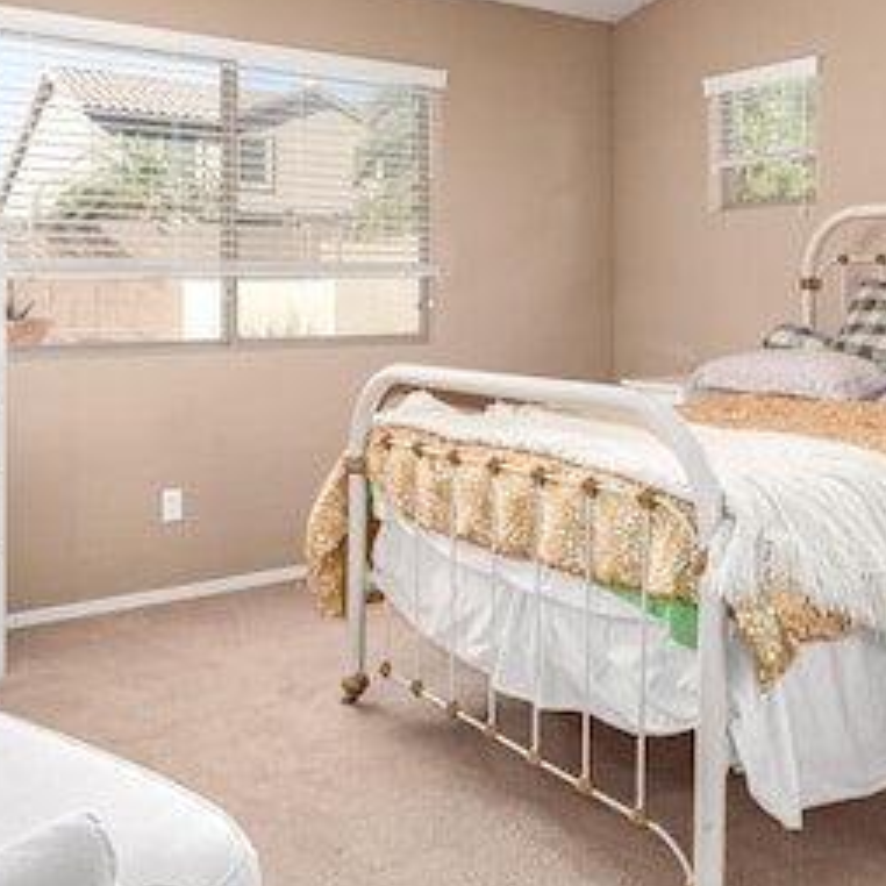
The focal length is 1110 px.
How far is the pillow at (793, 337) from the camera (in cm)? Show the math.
Endpoints: (762, 338), (832, 338)
Physical span ≈ 25.3 cm
Span in the image = 832 - 762 = 70 px
Distance = focal length * physical span / span in the image = 1110 * 25.3 / 70 = 401.2 cm
